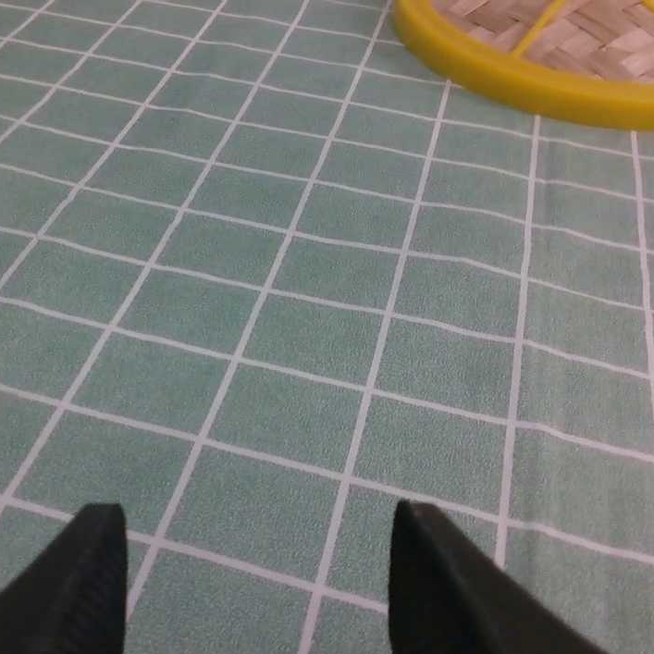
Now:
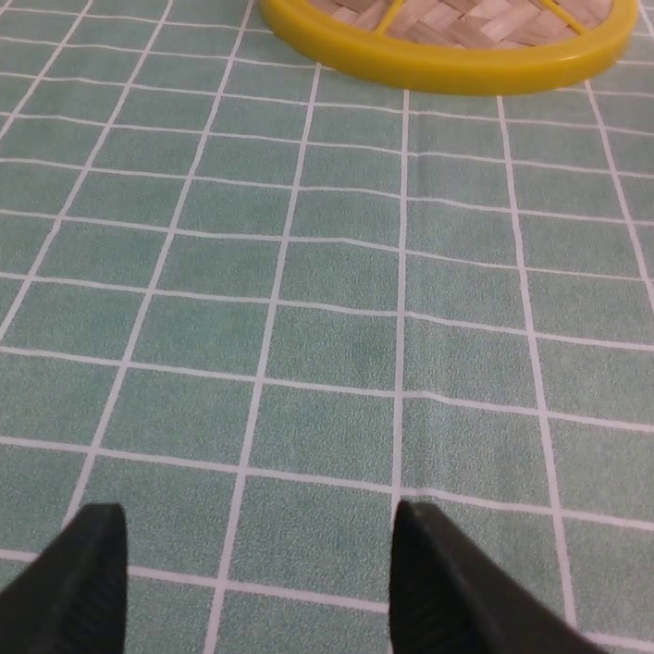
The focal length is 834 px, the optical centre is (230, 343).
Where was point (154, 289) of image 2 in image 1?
[270, 288]
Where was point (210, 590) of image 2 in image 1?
[307, 594]
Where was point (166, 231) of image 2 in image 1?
[284, 233]
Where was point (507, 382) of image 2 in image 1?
[626, 424]
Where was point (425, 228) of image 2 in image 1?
[549, 257]
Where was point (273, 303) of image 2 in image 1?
[387, 315]
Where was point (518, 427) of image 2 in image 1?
[634, 472]
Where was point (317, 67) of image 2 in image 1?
[447, 84]
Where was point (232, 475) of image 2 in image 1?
[336, 482]
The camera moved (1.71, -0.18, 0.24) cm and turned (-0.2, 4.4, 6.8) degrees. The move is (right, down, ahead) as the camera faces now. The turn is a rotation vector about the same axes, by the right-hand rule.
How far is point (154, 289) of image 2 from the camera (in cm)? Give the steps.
Same point in image 1: (270, 288)
Lens distortion: small
Without the rotation = (270, 288) rotated by (0.2, -4.4, -6.8) degrees = (199, 285)
Shift in x = 199 - 154 = 45 px
Pixels from centre = 199 - 230 = -31 px
Depth = (focal length * move right - pixels from centre * move ahead) / shift = (834 * 1.71 - (-31) * 0.24) / 45 = (1426.14 - (-7.44)) / 45 = 1433.58 / 45 = 31.9 cm
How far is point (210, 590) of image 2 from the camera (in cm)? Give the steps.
Same point in image 1: (307, 594)
Lens distortion: small
Without the rotation = (307, 594) rotated by (0.2, -4.4, -6.8) degrees = (272, 582)
Shift in x = 272 - 210 = 62 px
Pixels from centre = 272 - 230 = 42 px
Depth = (focal length * move right - pixels from centre * move ahead) / shift = (834 * 1.71 - 42 * 0.24) / 62 = (1426.14 - 10.08) / 62 = 1416.06 / 62 = 22.8 cm
